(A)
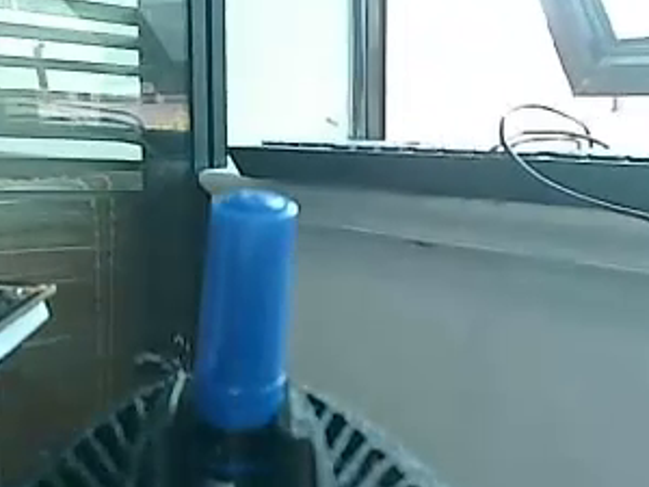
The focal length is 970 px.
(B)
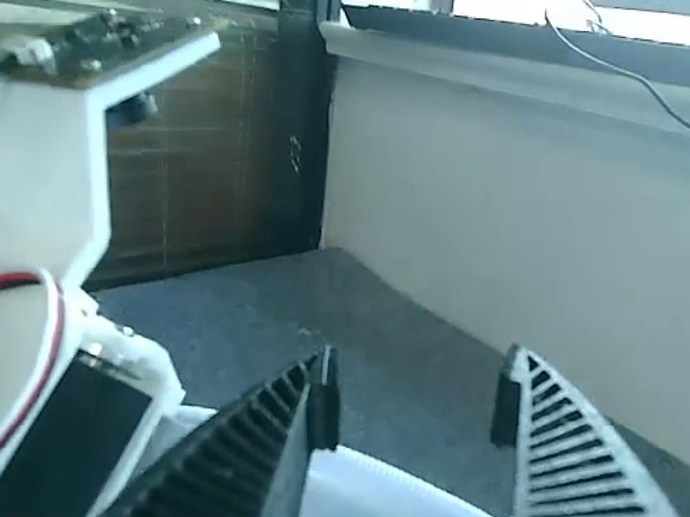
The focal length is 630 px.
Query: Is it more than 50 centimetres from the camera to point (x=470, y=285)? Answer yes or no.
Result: Yes
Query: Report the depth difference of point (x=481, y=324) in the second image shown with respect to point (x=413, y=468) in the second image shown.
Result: The depth gap between point (x=413, y=468) in the second image shown and the farther point (x=481, y=324) in the second image shown is 16.2 centimetres.
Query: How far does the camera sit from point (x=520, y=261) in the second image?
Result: The range from the camera to point (x=520, y=261) in the second image is 55.1 centimetres.
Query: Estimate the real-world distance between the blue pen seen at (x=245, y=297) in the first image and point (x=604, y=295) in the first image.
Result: Between the blue pen seen at (x=245, y=297) in the first image and point (x=604, y=295) in the first image, the distance is 43.2 centimetres.
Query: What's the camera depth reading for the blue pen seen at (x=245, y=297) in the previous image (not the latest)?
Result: From the lens, the blue pen seen at (x=245, y=297) in the previous image (not the latest) is about 12.0 centimetres away.
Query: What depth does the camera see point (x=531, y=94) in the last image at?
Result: The camera is separated from point (x=531, y=94) in the last image by 49.8 centimetres.
